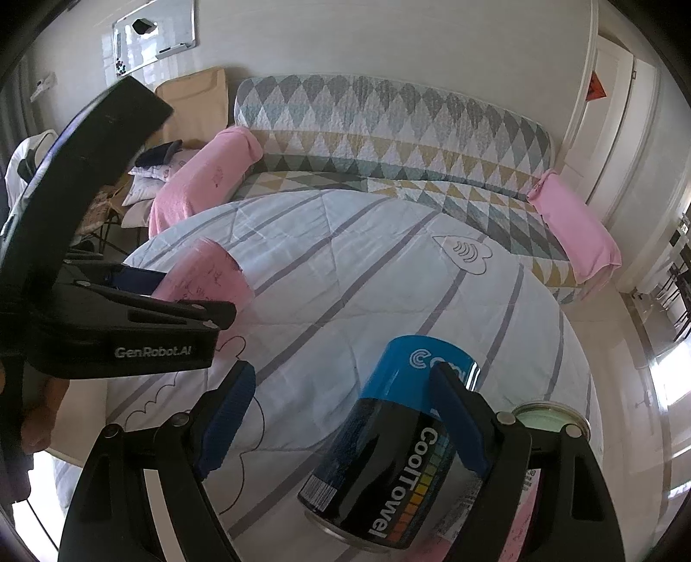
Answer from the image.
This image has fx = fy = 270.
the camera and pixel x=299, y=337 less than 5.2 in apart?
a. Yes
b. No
b. No

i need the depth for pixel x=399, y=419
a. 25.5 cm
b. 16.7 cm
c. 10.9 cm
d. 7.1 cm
c. 10.9 cm

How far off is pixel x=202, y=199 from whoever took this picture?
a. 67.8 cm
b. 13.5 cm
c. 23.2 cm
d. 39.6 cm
a. 67.8 cm

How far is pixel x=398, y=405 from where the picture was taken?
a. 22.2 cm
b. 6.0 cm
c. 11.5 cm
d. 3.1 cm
c. 11.5 cm

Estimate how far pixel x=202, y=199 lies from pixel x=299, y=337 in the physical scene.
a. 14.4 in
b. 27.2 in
b. 27.2 in

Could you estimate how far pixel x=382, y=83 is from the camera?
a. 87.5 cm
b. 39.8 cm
a. 87.5 cm

